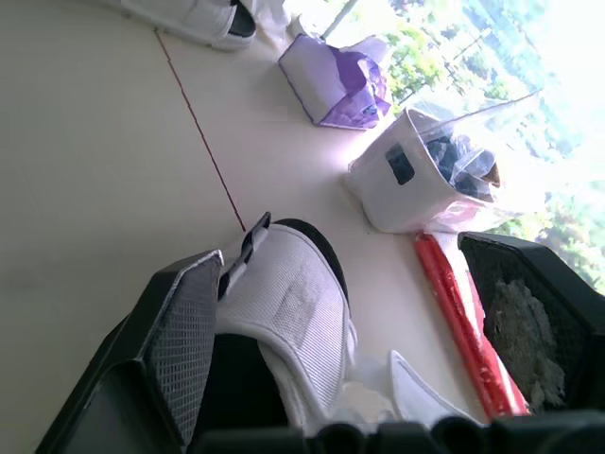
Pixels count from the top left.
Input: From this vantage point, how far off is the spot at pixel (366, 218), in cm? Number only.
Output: 41.3
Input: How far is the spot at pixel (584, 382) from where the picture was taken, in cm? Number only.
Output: 5.9
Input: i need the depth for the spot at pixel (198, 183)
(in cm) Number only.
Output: 26.9
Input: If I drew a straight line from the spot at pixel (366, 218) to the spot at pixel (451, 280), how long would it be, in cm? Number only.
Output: 11.9
